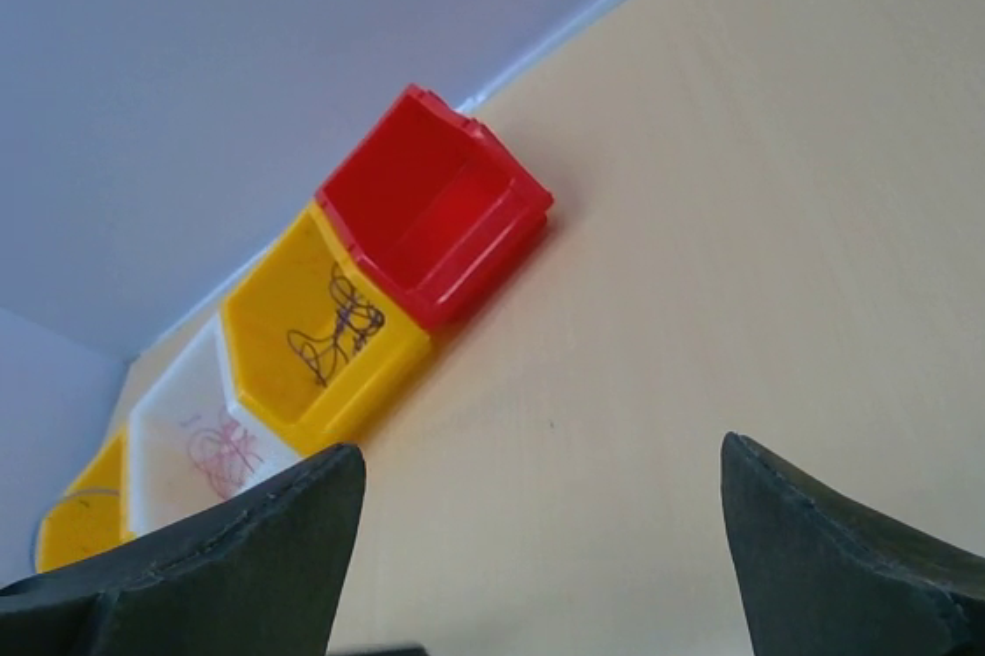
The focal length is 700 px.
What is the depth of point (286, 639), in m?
0.108
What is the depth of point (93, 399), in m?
0.879
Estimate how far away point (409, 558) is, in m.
0.408
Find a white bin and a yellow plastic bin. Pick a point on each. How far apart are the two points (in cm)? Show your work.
White bin: pixel (200, 449), depth ≈ 58.7 cm
Yellow plastic bin: pixel (325, 349), depth ≈ 57.1 cm
Offset in the image plane ≈ 14.1 cm
Depth offset = 58.7 - 57.1 = 1.6 cm
Distance = √(offset in the image plane² + depth offset²) = √(14.1² + 1.6²) = 14.2 cm
